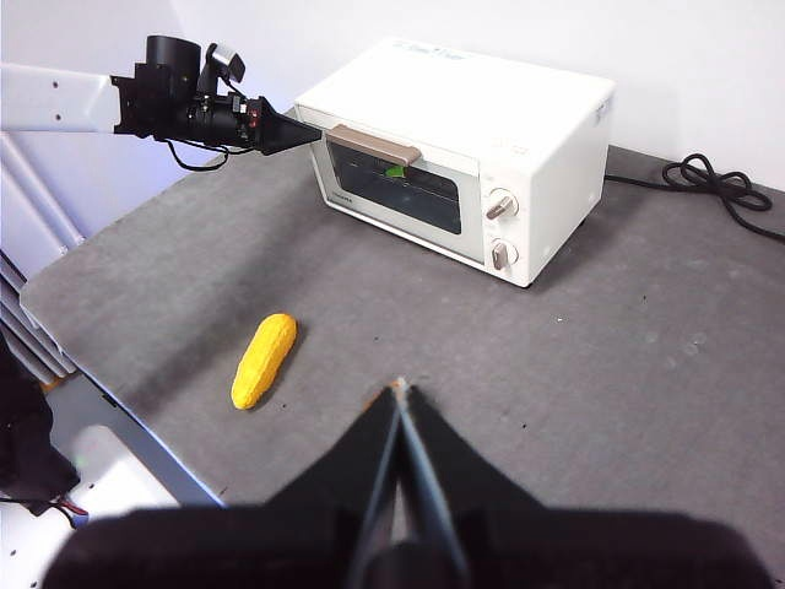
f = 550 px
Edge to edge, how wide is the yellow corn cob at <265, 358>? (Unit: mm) Edge to edge, the yellow corn cob at <265, 358> spans 47 mm.
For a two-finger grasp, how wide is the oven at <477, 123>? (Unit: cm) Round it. The real width of the oven at <477, 123> is roughly 26 cm.
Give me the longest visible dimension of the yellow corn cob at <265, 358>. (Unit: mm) In real life, the yellow corn cob at <265, 358> is about 130 mm long.
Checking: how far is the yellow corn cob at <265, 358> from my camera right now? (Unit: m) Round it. The distance from the camera to the yellow corn cob at <265, 358> is 0.66 m.
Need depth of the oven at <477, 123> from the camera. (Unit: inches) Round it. The z-distance from the camera to the oven at <477, 123> is 25 in.
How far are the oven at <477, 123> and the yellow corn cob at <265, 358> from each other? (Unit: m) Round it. The segment joining the oven at <477, 123> and the yellow corn cob at <265, 358> has a length of 0.37 m.
